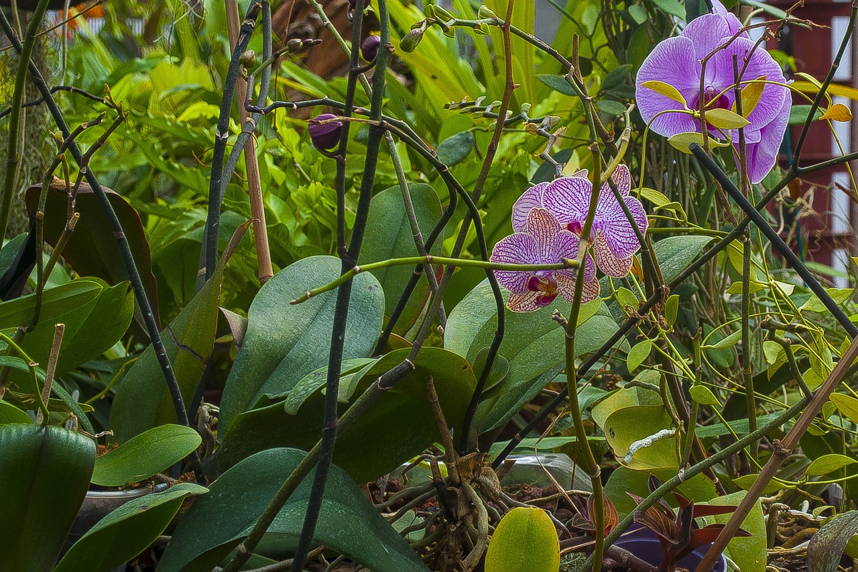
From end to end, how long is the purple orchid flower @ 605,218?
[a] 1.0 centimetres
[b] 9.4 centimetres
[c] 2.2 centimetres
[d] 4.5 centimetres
b
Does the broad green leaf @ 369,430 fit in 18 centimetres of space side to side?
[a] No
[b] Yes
b
